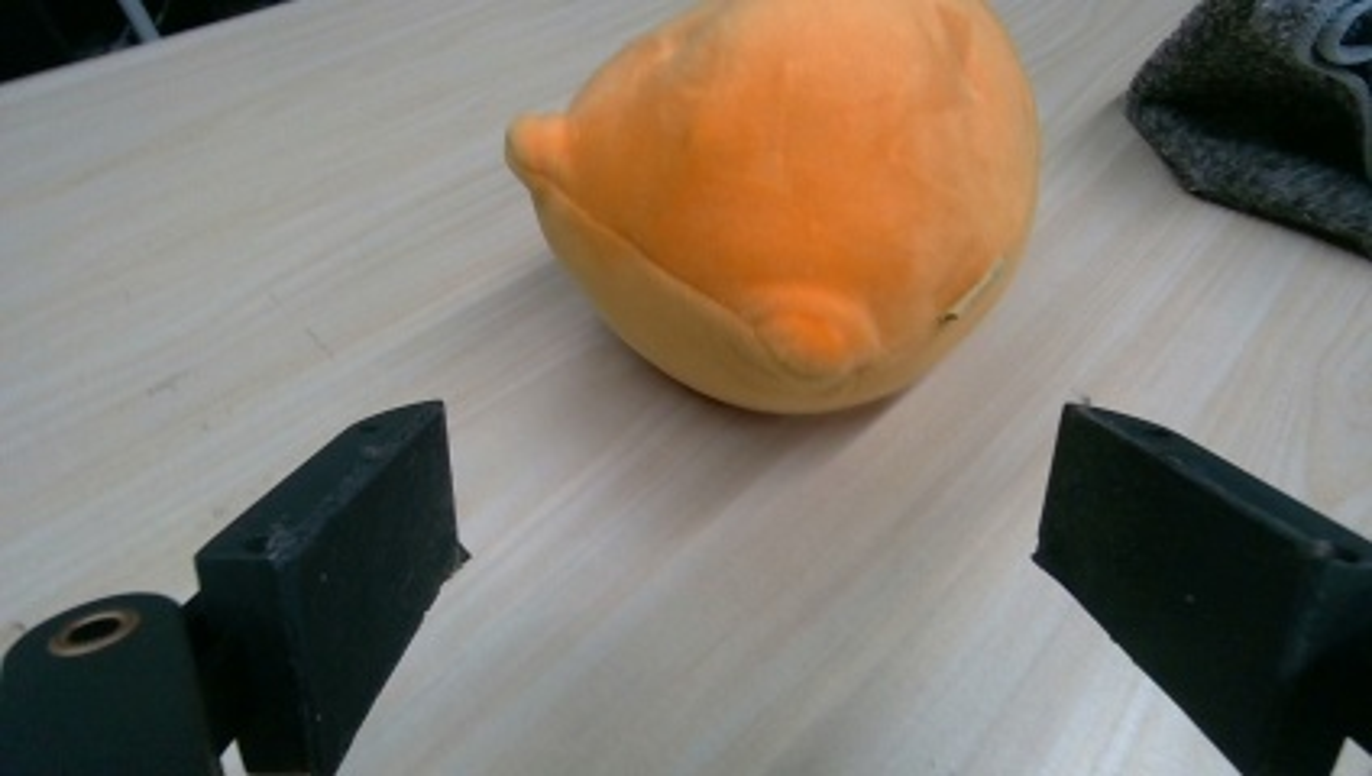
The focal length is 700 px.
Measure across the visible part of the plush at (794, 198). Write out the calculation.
True span ≈ 12.5 cm
Opposite edges: (592, 300), (1026, 83)
Span in the image = √((1026 − 592)² + (300 − 83)²) = 485 px
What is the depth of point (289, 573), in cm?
6.2
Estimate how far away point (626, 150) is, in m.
0.161
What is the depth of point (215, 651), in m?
0.061
